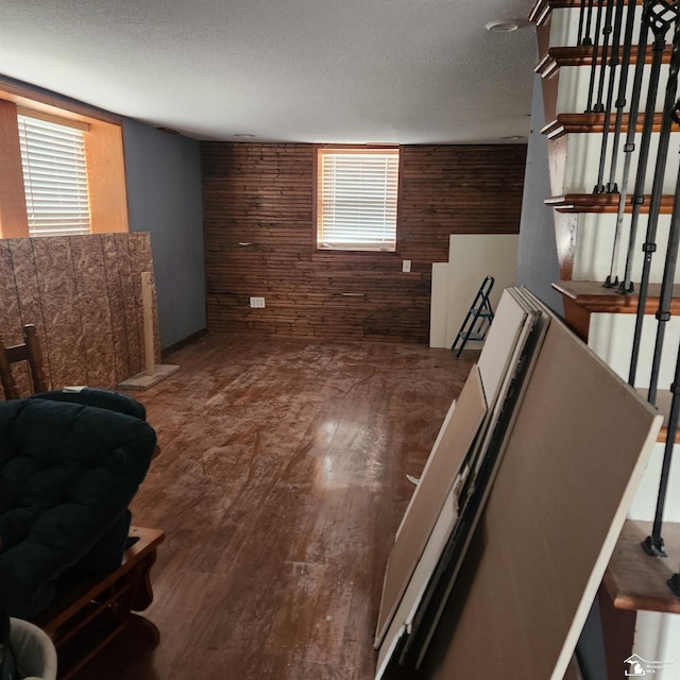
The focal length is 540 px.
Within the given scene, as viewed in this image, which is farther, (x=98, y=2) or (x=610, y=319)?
(x=98, y=2)

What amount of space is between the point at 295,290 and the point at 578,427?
5.68m

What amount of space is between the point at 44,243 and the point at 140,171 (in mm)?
1708

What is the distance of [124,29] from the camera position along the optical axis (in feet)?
7.88

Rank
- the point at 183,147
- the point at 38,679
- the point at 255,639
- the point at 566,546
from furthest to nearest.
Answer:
the point at 183,147 → the point at 255,639 → the point at 38,679 → the point at 566,546

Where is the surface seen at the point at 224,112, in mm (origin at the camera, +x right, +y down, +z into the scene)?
(-922, -1824, 4285)

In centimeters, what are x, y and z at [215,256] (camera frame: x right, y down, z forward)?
(-152, -102, 653)

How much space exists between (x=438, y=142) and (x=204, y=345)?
345 centimetres

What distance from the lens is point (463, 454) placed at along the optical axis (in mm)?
1658

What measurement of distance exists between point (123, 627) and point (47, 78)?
10.5 feet

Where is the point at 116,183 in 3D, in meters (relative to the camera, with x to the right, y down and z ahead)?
(-1.94, -1.36, 4.65)

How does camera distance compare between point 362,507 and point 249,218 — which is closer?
point 362,507

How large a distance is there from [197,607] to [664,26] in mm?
2290

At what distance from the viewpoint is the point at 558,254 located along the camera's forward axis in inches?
64.6

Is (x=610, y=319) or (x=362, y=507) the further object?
(x=362, y=507)

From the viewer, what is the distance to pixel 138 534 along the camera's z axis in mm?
1947

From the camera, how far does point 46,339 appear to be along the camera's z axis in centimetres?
360

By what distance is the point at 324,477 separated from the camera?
309cm

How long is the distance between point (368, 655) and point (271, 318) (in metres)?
5.05

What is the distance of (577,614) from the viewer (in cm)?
73

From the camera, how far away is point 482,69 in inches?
117

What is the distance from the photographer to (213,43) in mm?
2578

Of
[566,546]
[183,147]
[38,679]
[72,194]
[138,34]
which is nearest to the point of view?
[566,546]
